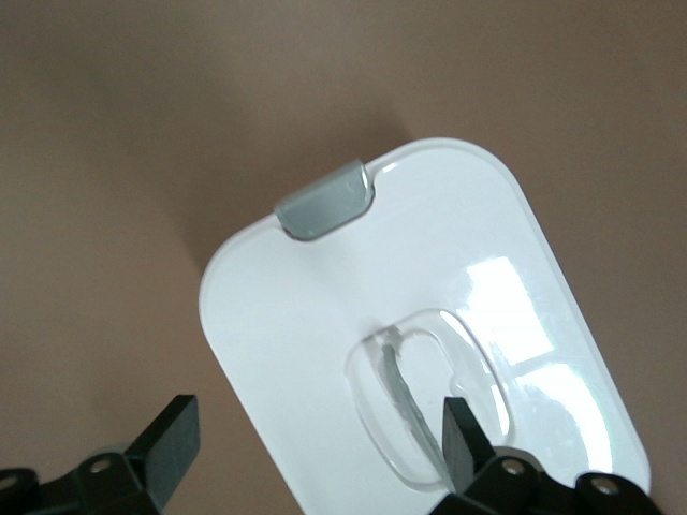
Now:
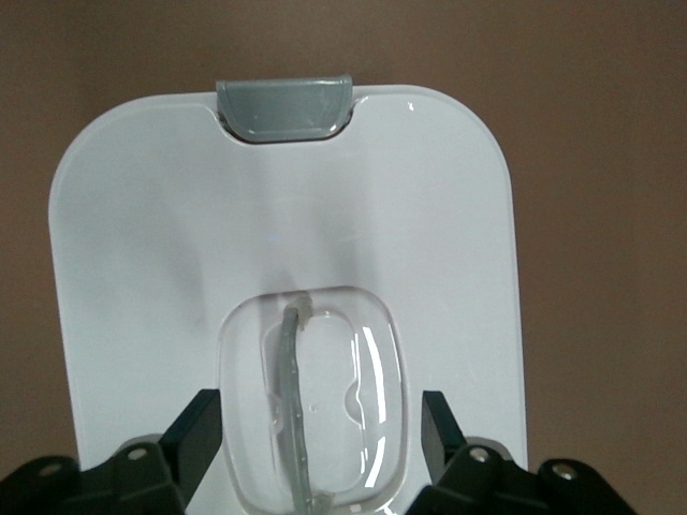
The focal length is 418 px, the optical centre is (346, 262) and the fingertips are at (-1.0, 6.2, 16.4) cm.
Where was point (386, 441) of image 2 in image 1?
[495, 407]
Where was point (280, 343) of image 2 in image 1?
[388, 371]
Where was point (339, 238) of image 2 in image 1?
[400, 280]
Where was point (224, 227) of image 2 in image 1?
[319, 304]
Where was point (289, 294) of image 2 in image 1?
[381, 331]
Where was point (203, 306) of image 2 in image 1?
[326, 362]
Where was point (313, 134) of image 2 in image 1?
[353, 214]
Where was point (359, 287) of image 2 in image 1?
[428, 308]
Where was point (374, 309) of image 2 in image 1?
[445, 318]
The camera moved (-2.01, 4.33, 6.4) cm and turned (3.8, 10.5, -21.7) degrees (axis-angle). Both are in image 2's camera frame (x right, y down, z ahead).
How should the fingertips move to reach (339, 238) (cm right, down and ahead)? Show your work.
In image 1: (400, 280)
Lens distortion: small
Corrected for the turn = (400, 280) rotated by (-3.8, -10.5, 21.7) degrees = (309, 312)
Disparity in y = 312 - 238 = 74 px
Pixels from centre = 312 - 262 = 50 px
Depth = (focal length * move down - pixels from centre * move ahead) / disparity = (418 * 4.33 - 50 * 6.4) / 74 = (1809.94 - 320) / 74 = 1489.94 / 74 = 20.1 cm
Right of the camera = (x - centre x) * depth / focal length = (339 - 346) * 20.1 / 418 = -0.3 cm
Down from the camera = (y - centre y) * depth / focal length = (238 - 262) * 20.1 / 418 = -1.2 cm
From the fingertips = (right, down, depth) - fingertips = (-0.3, -1.2, 20.1) - (-1.0, 6.2, 16.4) = (0.7, -7.4, 3.7) cm
Would closing now pinch that exact spot? no
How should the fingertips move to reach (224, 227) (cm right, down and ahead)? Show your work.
In image 1: (319, 304)
Lens distortion: small
Corrected for the turn = (319, 304) rotated by (-3.8, -10.5, 21.7) degrees = (222, 305)
Disparity in y = 305 - 227 = 78 px
Pixels from centre = 305 - 262 = 43 px
Depth = (focal length * move down - pixels from centre * move ahead) / disparity = (418 * 4.33 - 43 * 6.4) / 78 = (1809.94 - 275.2) / 78 = 1534.74 / 78 = 19.7 cm
Right of the camera = (x - centre x) * depth / focal length = (224 - 346) * 19.7 / 418 = -5.7 cm
Down from the camera = (y - centre y) * depth / focal length = (227 - 262) * 19.7 / 418 = -1.6 cm
From the fingertips = (right, down, depth) - fingertips = (-5.7, -1.6, 19.7) - (-1.0, 6.2, 16.4) = (-4.7, -7.8, 3.3) cm
Would closing now pinch that exact spot? no
